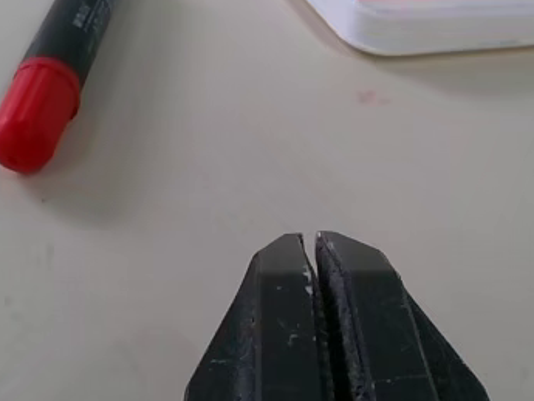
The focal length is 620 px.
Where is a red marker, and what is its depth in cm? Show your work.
Location: (58, 50)
Edges: (34, 38), (91, 65)
Size in the image = √((91 − 34)² + (65 − 38)²) = 63 px
Real size ≈ 1.7 cm
Depth = focal length × real size ÷ size in the image = 620 × 1.7 ÷ 63 = 16.7 cm
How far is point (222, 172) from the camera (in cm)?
16.9
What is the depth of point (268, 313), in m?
0.071
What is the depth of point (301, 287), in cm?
7.6
